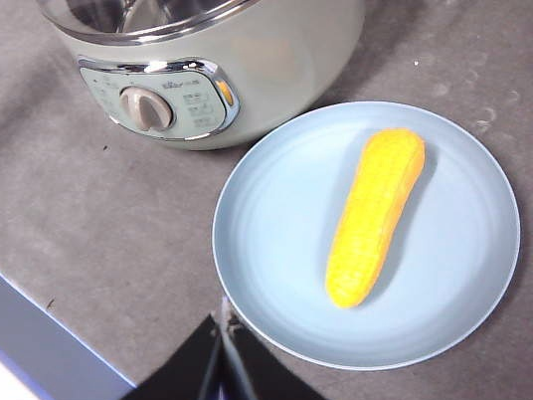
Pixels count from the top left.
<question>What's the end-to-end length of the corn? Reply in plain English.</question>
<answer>At full length, the corn measures close to 13.0 cm.</answer>
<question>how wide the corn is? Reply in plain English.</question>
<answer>The breadth of the corn is about 3.4 cm.</answer>
